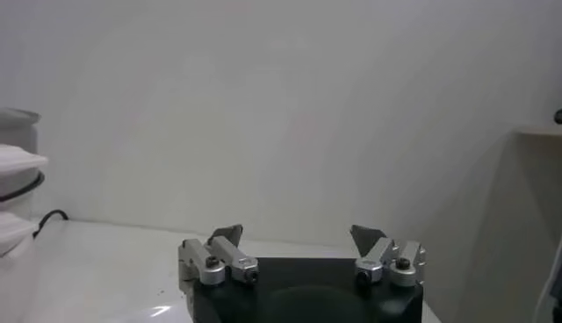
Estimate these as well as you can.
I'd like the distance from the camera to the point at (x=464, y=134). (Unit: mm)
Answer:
approx. 572 mm
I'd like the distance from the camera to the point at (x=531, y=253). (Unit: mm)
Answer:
approx. 619 mm
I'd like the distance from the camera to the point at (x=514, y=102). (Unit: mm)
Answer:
approx. 564 mm
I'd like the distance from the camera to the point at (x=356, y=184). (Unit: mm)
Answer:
approx. 583 mm
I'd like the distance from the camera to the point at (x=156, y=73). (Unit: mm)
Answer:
approx. 537 mm
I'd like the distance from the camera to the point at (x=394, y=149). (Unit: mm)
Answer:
approx. 573 mm
